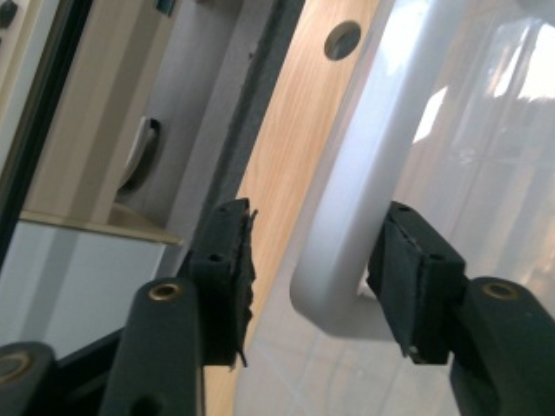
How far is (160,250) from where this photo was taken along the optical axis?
4.920 ft

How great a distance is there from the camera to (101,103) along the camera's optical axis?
48.83 inches

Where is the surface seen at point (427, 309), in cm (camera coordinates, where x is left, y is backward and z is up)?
(-3.0, -7.5, -2.0)

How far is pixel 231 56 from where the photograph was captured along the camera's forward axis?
5.257ft

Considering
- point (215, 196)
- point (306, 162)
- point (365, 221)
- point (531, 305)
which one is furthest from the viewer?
point (215, 196)

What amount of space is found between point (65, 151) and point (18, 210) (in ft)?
1.283

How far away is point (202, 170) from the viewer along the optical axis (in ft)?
5.147

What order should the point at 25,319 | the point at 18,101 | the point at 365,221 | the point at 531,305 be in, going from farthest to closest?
the point at 25,319
the point at 18,101
the point at 365,221
the point at 531,305

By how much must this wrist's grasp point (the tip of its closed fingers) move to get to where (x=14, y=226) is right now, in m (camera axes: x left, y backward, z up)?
(0.623, -0.755, -0.041)

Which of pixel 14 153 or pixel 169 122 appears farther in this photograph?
pixel 169 122

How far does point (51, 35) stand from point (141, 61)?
0.295 meters

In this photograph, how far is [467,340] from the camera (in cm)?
6.6

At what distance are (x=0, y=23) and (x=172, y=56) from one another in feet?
2.827

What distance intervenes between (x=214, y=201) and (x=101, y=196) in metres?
0.406

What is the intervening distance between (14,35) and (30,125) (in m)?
0.444

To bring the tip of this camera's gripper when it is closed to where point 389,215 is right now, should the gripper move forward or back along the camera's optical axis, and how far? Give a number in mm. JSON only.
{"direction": "back", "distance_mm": 17}

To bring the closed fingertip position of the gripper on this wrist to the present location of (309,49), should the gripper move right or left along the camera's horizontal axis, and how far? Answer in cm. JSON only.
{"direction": "right", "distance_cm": 3.2}

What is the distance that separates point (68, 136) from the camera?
3.921 feet

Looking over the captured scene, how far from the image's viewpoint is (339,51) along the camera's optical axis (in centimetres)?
44.3

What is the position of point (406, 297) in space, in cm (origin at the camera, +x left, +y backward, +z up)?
(-2.8, -8.1, -1.9)

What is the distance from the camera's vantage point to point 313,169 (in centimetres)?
42.9

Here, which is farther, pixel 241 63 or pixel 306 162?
pixel 241 63

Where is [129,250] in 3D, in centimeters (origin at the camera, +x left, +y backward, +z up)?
(55.7, -140.3, -16.0)

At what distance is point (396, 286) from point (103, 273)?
56.69 inches

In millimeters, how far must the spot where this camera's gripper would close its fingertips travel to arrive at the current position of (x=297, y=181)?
331

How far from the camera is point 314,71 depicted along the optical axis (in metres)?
0.462
